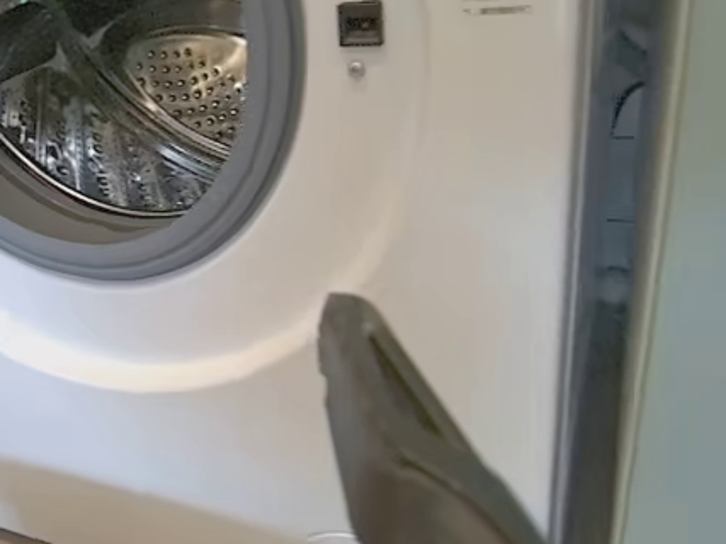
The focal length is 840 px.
Prompt: Estimate the distance from the camera to the surface at 211,339. (Unit: inches) Reply in plain English.
Response: The picture puts the surface at 211,339 at a depth of 21.7 inches.

Prompt: I'm wondering how far the surface at 259,63 is from the surface at 436,339. (Unit: inches) Reply in plain English.
Response: As the crow flies, the surface at 436,339 to the surface at 259,63 is 6.9 inches.

Prompt: please estimate depth for the surface at 259,63
(Unit: inches) Reply in plain English.
Response: The scene depth at the surface at 259,63 is 17.0 inches.

Prompt: How far is the surface at 114,186 from the surface at 487,339? (Unit: inches) Reply in plain English.
Response: The surface at 487,339 lies at a distance from the surface at 114,186 of about 10.0 inches.

Prompt: Looking at this photo, what's the depth of the surface at 114,186? (Unit: inches) Reply in plain English.
Response: The surface at 114,186 has a depth from the camera of 21.4 inches.

